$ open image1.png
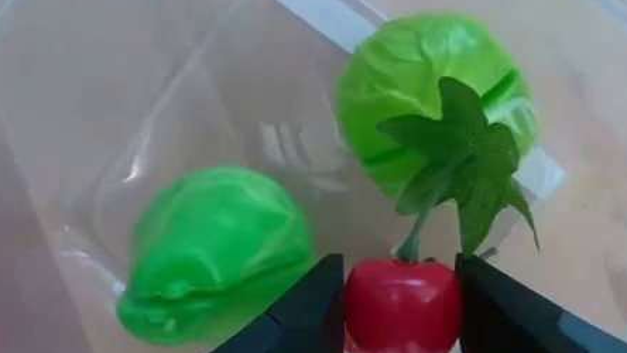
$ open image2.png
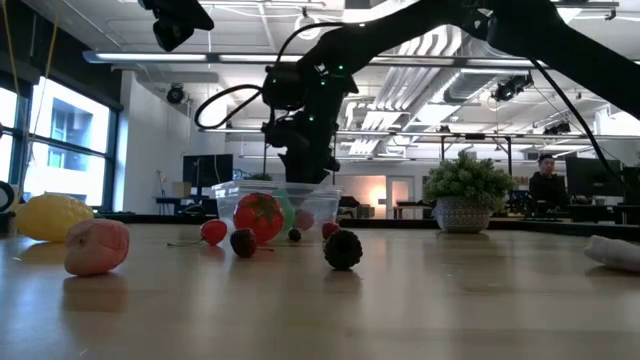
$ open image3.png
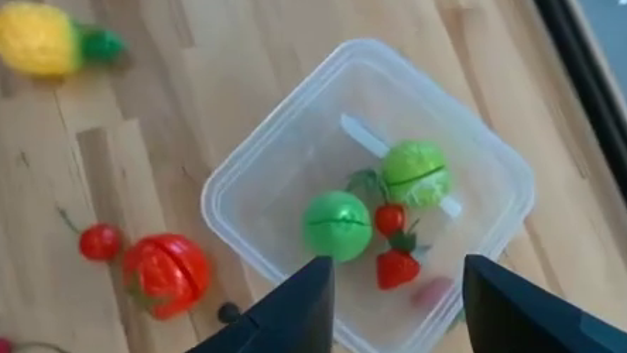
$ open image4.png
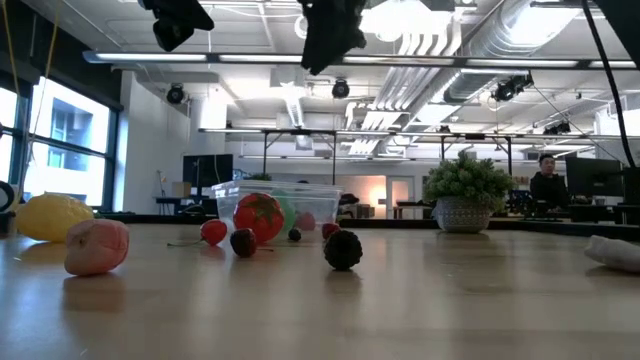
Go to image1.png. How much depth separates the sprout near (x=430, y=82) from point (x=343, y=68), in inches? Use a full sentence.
Seen from the camera, point (x=343, y=68) lies further off than the sprout near (x=430, y=82) by about 1.9 in.
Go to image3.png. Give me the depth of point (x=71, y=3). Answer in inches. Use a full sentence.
The picture puts point (x=71, y=3) at a depth of 15.2 in.
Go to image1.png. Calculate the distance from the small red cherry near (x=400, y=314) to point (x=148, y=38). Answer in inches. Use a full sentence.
The segment joining the small red cherry near (x=400, y=314) and point (x=148, y=38) has a length of 5.1 in.
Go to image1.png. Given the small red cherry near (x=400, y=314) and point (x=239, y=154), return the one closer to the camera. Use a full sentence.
Of the small red cherry near (x=400, y=314) and point (x=239, y=154), nearest the camera position is the small red cherry near (x=400, y=314).
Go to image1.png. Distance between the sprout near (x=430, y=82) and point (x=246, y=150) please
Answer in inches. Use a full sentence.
The estimated distance from point (x=246, y=150) to the sprout near (x=430, y=82) is 3.0 in.
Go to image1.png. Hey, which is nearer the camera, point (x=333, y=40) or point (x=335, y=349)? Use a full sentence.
Measured from the camera, the closer of point (x=333, y=40) and point (x=335, y=349) is point (x=335, y=349).
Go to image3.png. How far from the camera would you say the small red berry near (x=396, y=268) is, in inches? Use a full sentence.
The small red berry near (x=396, y=268) lies at roughly 12.7 in from the camera.
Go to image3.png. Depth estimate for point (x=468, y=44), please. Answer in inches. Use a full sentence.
The distance from the camera to point (x=468, y=44) is 15.8 in.
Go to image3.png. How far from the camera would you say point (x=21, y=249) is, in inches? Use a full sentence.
The camera is separated from point (x=21, y=249) by 13.1 in.
